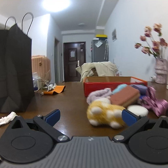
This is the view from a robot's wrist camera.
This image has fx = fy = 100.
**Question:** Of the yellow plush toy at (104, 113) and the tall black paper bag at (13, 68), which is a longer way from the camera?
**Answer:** tall black paper bag

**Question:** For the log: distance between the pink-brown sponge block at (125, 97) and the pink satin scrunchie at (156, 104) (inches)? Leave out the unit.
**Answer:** 4.3

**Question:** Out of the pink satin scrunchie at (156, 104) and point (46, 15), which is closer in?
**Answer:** pink satin scrunchie at (156, 104)

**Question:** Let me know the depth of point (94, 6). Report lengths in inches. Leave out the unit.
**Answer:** 87.0

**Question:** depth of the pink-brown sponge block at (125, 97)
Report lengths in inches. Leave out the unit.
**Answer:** 11.3

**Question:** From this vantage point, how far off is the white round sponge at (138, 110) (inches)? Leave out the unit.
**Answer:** 8.9

